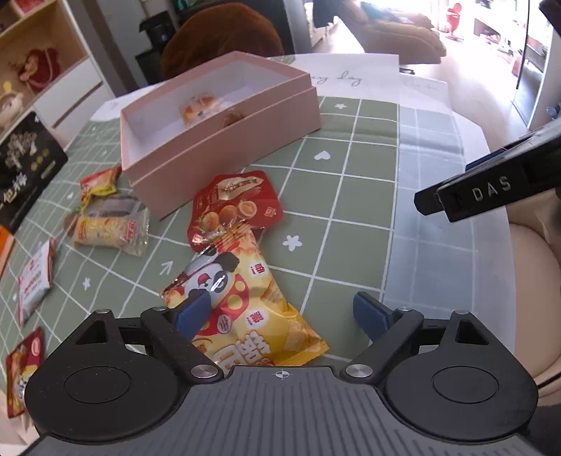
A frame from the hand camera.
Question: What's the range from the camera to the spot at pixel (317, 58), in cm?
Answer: Around 37.2 cm.

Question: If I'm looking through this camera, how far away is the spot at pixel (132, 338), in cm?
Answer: Roughly 8.0 cm from the viewpoint.

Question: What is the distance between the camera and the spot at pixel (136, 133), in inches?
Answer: 13.2 in from the camera.

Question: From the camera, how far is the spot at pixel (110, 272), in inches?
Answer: 8.7 in.

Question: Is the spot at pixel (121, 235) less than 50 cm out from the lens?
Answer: Yep.

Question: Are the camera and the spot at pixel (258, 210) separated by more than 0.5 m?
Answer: Nope.

